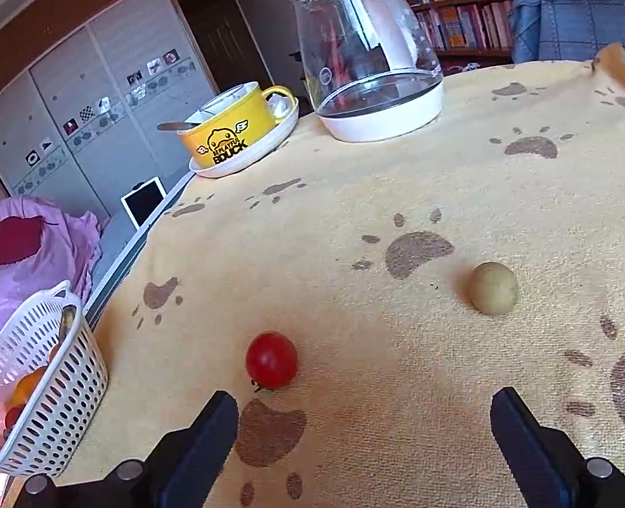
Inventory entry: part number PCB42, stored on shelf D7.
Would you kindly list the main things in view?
Tomato, pale round object, yellow cup, saucer, glass kettle, basket, patterned cloth, books, gripper.
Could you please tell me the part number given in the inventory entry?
The part number is PCB42.
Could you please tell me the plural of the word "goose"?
Geese.
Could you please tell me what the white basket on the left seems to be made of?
It seems to be made of plastic.
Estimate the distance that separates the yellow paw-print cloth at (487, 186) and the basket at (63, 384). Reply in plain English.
About 34 centimeters, straight-line.
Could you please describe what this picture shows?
A gripper reaches over a table covered with a paw-print cloth, where a small red tomato and a pale round object lie in front of a yellow cup and a glass kettle, with a room behind.
